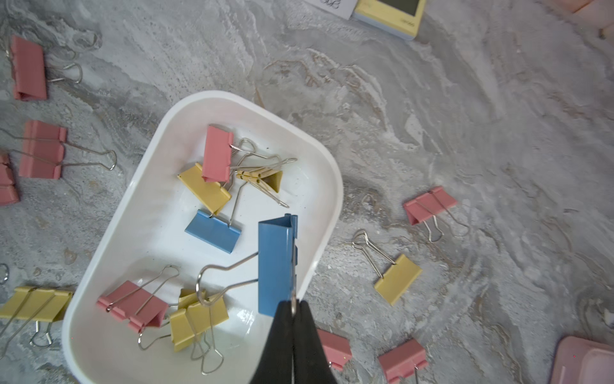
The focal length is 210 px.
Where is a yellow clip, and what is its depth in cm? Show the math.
Pixel: (214, 196)
Opposite edges: (189, 169), (223, 206)
Span in pixels = √((223 − 189)² + (206 − 169)²) = 50 px
Physical span ≈ 4.9 cm
Depth = focal length × physical span ÷ span in pixels = 210 × 4.9 ÷ 50 = 20.6 cm
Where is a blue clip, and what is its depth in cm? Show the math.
Pixel: (208, 228)
Opposite edges: (192, 220), (236, 242)
Span in pixels = √((236 − 192)² + (242 − 220)²) = 49 px
Physical span ≈ 4.9 cm
Depth = focal length × physical span ÷ span in pixels = 210 × 4.9 ÷ 49 = 21.0 cm
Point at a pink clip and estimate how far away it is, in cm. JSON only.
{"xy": [406, 357], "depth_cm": 24.3}
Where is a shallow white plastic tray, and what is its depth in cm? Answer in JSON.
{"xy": [145, 242], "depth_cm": 21.6}
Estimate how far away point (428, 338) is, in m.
0.262
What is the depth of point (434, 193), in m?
0.255
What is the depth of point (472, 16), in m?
0.268
